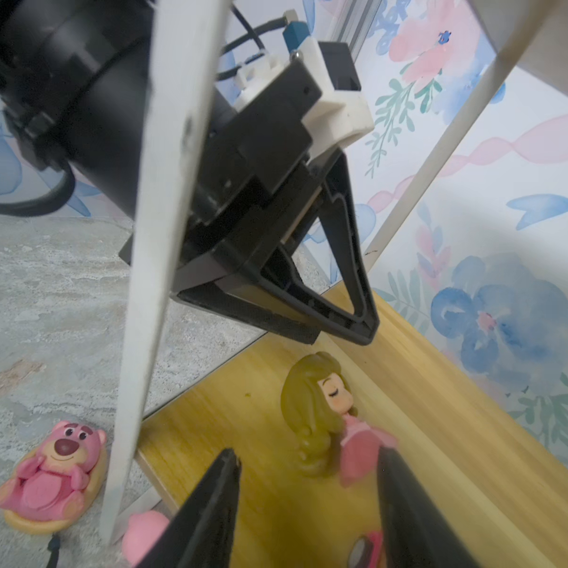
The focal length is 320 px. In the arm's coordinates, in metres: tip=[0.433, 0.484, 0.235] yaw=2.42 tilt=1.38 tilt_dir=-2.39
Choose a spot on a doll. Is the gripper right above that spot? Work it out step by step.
Doll: at (316, 398)
Spot straight below the gripper: below the picture
Offset right in the picture ~ 0.017 m
Offset up in the picture ~ 0.037 m
Picture right, in the arm's axes = (cos(yaw), sin(yaw)) = (cos(2.42), sin(2.42)) = (-0.751, 0.661)
Picture up, in the arm's axes = (-sin(yaw), cos(yaw)) = (-0.661, -0.751)
Move = offset right * picture right + offset up * picture up = 0.017 * (-0.751, 0.661) + 0.037 * (-0.661, -0.751) = (-0.037, -0.017) m
Goal = tip + move = (0.433, 0.484) + (-0.037, -0.017) = (0.396, 0.467) m
Length of the move = sqrt((-0.037)**2 + (-0.017)**2) = 0.041 m
Lined up (within 0.02 m)? 0.041 >= 0.02, so no
